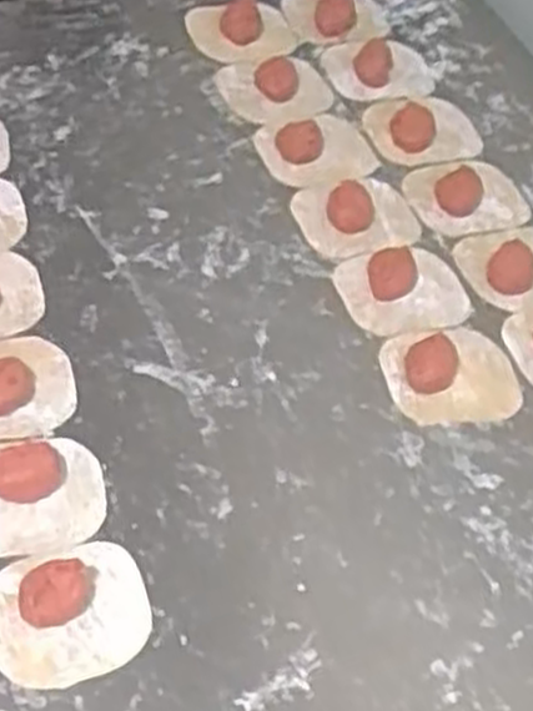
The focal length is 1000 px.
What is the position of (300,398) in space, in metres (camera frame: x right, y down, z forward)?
(0.021, 0.027, 0.617)

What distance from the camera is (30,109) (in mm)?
754

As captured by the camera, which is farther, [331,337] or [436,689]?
[331,337]

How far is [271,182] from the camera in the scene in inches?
29.01

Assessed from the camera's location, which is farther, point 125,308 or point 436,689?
point 125,308

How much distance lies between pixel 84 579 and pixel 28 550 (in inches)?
1.64

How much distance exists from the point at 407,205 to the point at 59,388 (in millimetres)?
289

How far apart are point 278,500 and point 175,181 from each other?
26.9 cm

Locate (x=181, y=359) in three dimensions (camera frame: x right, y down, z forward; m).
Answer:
(-0.053, 0.003, 0.626)

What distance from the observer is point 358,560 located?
0.548 metres

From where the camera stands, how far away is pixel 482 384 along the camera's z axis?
2.071ft

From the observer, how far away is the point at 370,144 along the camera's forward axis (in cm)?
75.6

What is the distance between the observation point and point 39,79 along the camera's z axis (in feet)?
2.534

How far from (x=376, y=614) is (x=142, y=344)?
0.732ft

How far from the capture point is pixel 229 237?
27.35 inches

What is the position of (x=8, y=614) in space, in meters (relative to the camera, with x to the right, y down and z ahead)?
(-0.135, 0.135, 0.515)

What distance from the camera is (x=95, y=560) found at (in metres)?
0.535

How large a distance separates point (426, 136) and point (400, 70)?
7.7cm

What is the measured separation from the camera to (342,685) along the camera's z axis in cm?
50.4

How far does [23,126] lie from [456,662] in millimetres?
486

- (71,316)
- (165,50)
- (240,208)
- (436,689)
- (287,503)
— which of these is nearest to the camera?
(436,689)

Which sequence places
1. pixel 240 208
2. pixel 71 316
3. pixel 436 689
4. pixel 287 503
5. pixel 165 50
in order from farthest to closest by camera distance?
pixel 165 50, pixel 240 208, pixel 71 316, pixel 287 503, pixel 436 689

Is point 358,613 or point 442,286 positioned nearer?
point 358,613
